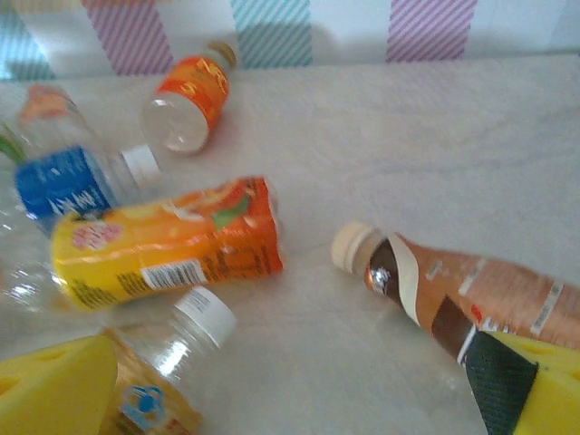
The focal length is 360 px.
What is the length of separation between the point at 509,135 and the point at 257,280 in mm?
253

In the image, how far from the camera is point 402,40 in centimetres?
40.6

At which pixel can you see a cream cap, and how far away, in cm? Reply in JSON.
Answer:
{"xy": [350, 248], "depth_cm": 21.2}

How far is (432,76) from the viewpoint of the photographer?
384mm

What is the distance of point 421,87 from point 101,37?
38.6 centimetres

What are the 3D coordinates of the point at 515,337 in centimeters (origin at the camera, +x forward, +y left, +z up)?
(8.3, -5.4, -2.8)

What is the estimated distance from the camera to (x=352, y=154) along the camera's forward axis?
312 millimetres

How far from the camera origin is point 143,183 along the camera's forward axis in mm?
271

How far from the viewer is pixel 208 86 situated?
1.045ft

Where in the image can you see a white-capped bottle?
[177,358]

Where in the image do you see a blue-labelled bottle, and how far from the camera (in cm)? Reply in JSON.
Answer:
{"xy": [68, 181], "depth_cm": 23.6}

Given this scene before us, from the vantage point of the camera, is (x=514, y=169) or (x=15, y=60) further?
(x=15, y=60)

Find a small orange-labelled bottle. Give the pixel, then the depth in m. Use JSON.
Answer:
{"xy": [191, 95], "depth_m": 0.296}

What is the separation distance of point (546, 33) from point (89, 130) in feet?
1.574

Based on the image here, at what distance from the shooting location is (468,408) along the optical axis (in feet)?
0.579

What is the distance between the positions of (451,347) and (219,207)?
139 mm

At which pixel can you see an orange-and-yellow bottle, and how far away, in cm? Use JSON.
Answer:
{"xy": [164, 246], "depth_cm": 19.5}

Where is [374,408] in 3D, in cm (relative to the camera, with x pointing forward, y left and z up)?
(18.1, -4.6, -9.7)

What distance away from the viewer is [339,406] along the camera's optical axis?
0.183 metres

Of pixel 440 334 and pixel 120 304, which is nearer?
pixel 440 334

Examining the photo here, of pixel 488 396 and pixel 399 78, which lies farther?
pixel 399 78

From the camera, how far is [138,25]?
0.421 metres
